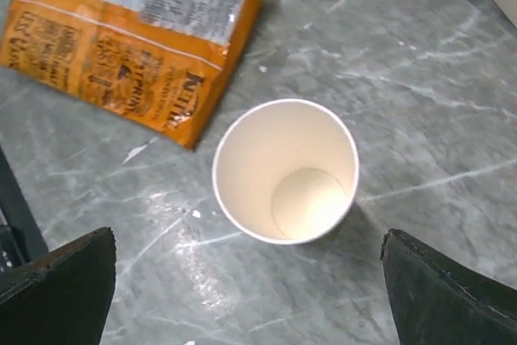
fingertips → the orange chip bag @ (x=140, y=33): 32.8 cm
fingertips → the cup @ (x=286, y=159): 20.9 cm
